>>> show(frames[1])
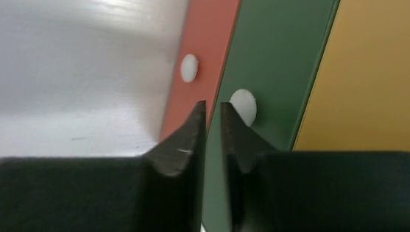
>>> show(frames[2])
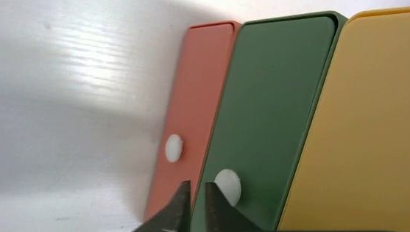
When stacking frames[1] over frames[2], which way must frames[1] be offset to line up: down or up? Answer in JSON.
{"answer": "down"}

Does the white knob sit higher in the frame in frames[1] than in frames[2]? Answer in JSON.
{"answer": "yes"}

